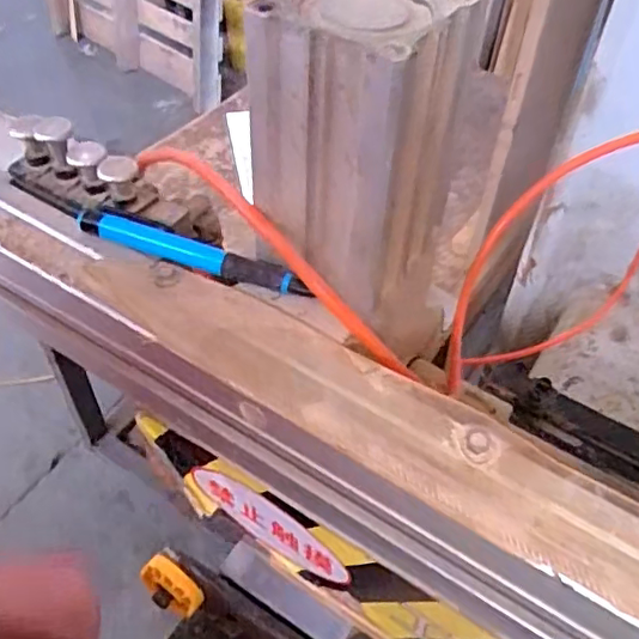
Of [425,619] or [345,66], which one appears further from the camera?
[425,619]

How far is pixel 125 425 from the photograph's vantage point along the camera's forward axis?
1.381 metres

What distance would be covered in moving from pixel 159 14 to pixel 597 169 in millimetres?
1833

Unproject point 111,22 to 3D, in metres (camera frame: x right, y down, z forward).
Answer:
(-0.682, -0.977, 2.216)

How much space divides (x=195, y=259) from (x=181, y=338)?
0.145 feet

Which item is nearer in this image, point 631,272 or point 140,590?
point 631,272

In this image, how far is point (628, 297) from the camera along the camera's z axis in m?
0.794

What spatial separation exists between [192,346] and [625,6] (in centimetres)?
62.0

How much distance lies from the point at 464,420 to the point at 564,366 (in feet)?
1.678

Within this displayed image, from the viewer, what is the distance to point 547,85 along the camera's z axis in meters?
0.941

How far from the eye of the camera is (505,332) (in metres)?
0.959

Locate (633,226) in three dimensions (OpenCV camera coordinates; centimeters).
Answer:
(35.2, -10.4, 75.6)

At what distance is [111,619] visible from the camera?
1.202 m

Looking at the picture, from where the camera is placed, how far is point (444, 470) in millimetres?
254

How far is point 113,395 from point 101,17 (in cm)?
145.2

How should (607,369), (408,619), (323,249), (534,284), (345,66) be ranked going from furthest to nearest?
(534,284)
(607,369)
(408,619)
(323,249)
(345,66)

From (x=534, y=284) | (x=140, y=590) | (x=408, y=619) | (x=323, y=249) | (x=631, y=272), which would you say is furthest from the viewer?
(x=140, y=590)

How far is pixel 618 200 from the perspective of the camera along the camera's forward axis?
752mm

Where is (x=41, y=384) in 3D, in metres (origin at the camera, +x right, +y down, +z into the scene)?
(-0.660, 0.155, 1.601)

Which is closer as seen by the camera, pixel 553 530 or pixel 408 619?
pixel 553 530

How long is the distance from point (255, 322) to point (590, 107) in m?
0.575

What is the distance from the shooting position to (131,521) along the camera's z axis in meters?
1.301

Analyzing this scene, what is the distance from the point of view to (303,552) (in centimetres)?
36.2
